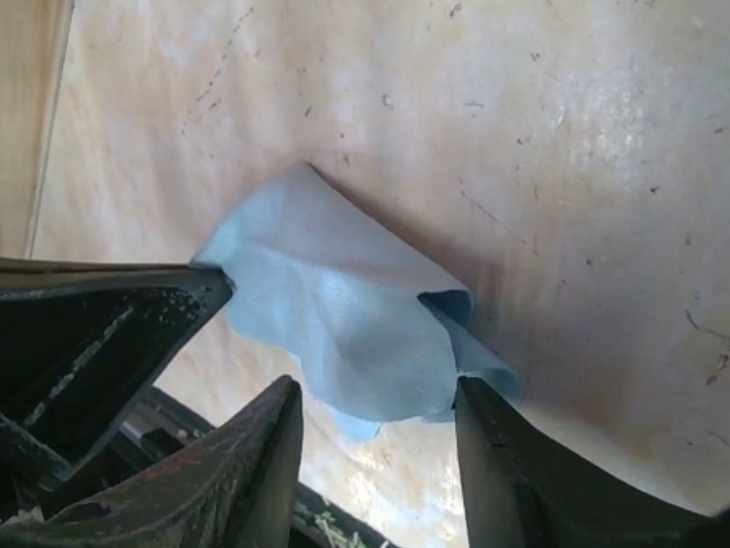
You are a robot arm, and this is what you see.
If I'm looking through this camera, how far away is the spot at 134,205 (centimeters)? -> 29.7
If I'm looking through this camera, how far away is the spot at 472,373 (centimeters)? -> 14.3
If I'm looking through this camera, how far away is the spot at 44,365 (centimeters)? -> 20.1
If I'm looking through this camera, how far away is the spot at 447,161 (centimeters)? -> 14.5
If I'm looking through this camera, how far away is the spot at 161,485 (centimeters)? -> 8.4
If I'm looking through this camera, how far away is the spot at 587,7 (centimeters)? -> 11.2
